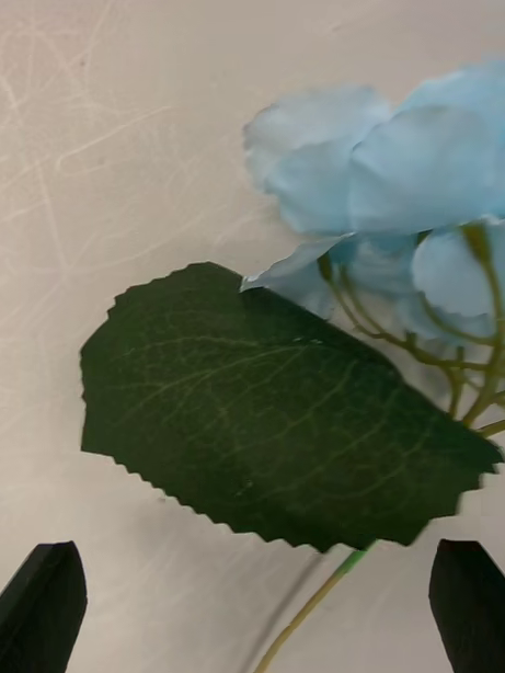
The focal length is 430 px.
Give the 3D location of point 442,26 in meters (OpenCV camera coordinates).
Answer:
(0.056, -0.091, 0.127)

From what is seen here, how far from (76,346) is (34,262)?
28 millimetres

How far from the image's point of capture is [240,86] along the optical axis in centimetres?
12.5

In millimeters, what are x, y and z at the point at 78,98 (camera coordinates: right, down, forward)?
(-50, -68, 123)

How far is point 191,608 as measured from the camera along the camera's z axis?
151mm

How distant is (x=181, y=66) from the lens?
0.404 feet

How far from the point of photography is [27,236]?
0.13m

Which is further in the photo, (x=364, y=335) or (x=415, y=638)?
(x=415, y=638)

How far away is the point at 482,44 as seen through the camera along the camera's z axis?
12.8 centimetres

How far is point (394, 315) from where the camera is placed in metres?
0.14

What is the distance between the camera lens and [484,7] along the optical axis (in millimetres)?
127

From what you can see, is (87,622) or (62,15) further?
(87,622)

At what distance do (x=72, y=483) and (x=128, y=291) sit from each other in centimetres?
6.8

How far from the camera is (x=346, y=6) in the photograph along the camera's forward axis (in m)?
0.12

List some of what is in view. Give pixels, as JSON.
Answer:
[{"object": "serrated leaf", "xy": [263, 413]}]

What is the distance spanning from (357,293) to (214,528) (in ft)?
0.30
